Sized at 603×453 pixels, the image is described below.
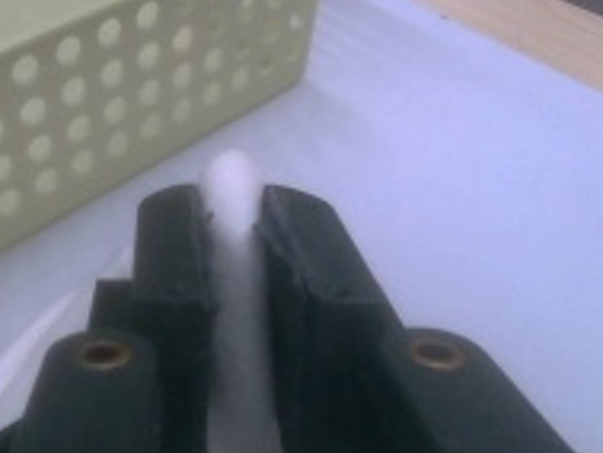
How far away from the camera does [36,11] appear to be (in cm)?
33.1

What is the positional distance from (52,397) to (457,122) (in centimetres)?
26.3

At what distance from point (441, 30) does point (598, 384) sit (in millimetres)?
191

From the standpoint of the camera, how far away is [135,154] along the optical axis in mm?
251

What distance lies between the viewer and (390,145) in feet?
0.944

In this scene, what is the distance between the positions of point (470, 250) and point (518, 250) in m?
0.016

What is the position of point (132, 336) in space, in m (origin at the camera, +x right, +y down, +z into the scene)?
(-0.018, 0.012, 0.071)

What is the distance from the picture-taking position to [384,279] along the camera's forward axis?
0.241m

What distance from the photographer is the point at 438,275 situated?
0.802ft

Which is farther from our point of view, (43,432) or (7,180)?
(7,180)

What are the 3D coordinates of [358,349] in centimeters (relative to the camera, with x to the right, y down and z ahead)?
(0.6, 1.3, 7.6)

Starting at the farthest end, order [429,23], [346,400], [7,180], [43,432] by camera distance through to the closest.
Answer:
1. [429,23]
2. [7,180]
3. [346,400]
4. [43,432]

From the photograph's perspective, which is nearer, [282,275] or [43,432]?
[43,432]

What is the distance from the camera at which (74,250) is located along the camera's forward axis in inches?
9.18

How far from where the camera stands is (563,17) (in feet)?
1.338

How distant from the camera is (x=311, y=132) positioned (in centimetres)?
28.9

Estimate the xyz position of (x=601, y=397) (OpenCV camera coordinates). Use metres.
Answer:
(0.084, 0.049, 0.221)

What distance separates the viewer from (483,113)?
309 millimetres

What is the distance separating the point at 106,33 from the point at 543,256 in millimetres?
164

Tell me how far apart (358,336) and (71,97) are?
162 mm

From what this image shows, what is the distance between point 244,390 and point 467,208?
192mm

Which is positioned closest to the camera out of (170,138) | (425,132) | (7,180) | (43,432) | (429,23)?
(43,432)
